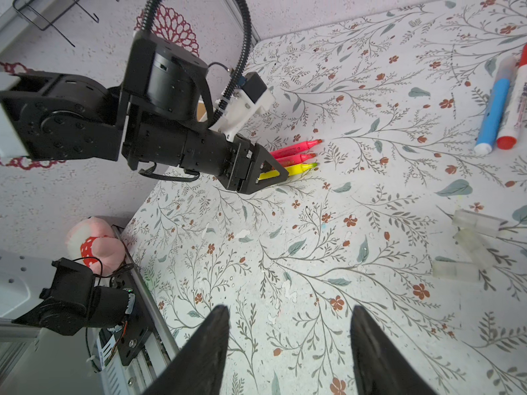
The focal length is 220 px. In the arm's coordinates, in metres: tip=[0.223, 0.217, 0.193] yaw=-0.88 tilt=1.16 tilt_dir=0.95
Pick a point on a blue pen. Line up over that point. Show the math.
Blue pen: pixel (495, 113)
Going straight down, the gripper lands at: (377, 341)
Offset right in the image ≈ 0.181 m
Offset up in the image ≈ 0.202 m
Image right, in the arm's axes = (cos(yaw), sin(yaw)) = (cos(-0.88), sin(-0.88)) = (0.637, -0.771)
Image up, in the arm's axes = (-sin(yaw), cos(yaw)) = (0.771, 0.637)
Move = offset right * image right + offset up * image up = 0.181 * (0.637, -0.771) + 0.202 * (0.771, 0.637) = (0.271, -0.011) m
New position = tip + move = (0.223, 0.217) + (0.271, -0.011) = (0.494, 0.206) m
Length of the move = sqrt(0.271^2 + (-0.011)^2) = 0.271 m
Lined up already (within 0.02 m)? 0.271 >= 0.02, so no
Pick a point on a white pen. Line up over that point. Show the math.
White pen: pixel (519, 95)
Going straight down, the gripper lands at: (377, 341)
Offset right in the image ≈ 0.207 m
Offset up in the image ≈ 0.211 m
Image right, in the arm's axes = (cos(yaw), sin(yaw)) = (cos(-0.88), sin(-0.88)) = (0.637, -0.771)
Image up, in the arm's axes = (-sin(yaw), cos(yaw)) = (0.771, 0.637)
Move = offset right * image right + offset up * image up = 0.207 * (0.637, -0.771) + 0.211 * (0.771, 0.637) = (0.295, -0.025) m
New position = tip + move = (0.223, 0.217) + (0.295, -0.025) = (0.518, 0.192) m
Length of the move = sqrt(0.295^2 + (-0.025)^2) = 0.296 m
Lined up already (within 0.02 m)? 0.296 >= 0.02, so no
